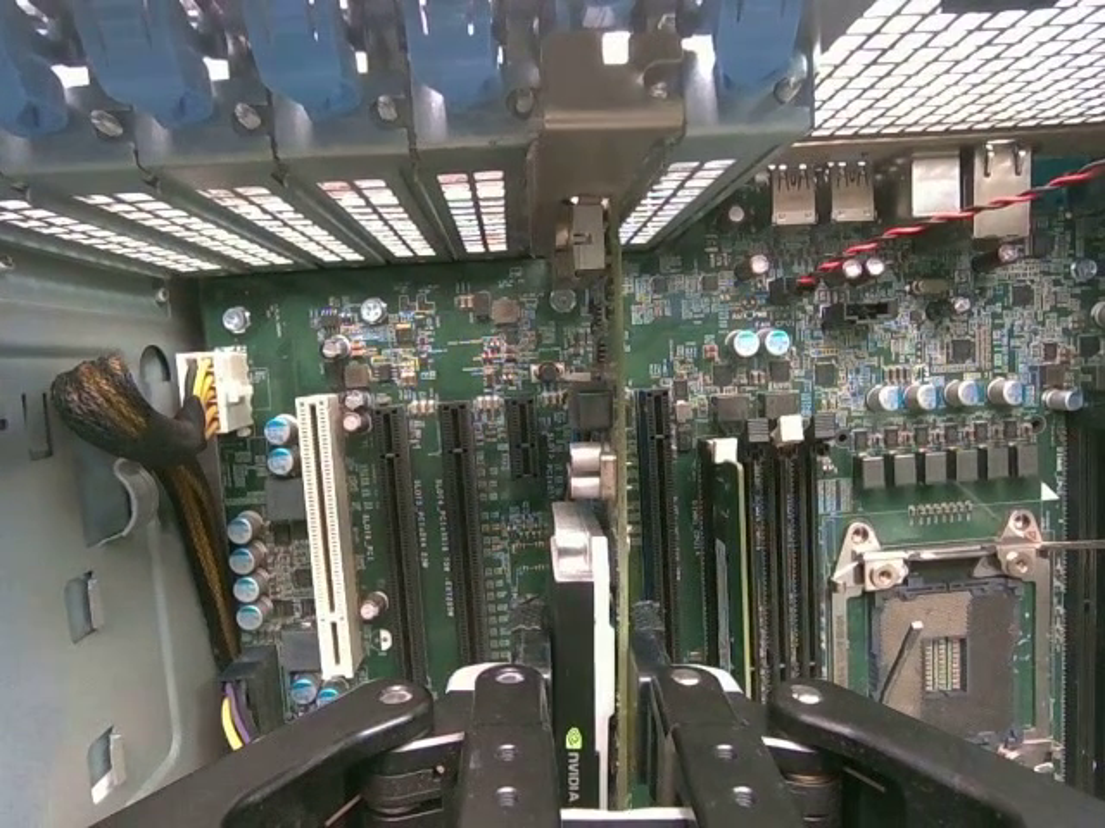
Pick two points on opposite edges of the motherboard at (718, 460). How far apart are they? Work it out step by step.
Real span ~ 26.7 cm
Opposite edges: (252, 425), (1065, 487)
Apparent span = sqrt((1065 - 252)**2 + (487 - 425)**2) = 815 px
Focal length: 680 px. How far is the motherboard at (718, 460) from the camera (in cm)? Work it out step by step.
Depth = focal length * real span / apparent span = 680 * 26.7 / 815 = 22.3 cm
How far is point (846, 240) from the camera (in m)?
0.215
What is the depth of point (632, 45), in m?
0.099
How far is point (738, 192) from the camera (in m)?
0.200
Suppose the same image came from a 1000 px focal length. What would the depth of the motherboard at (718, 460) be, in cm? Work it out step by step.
Depth = focal length * real span / apparent span = 1000 * 26.7 / 815 = 32.8 cm
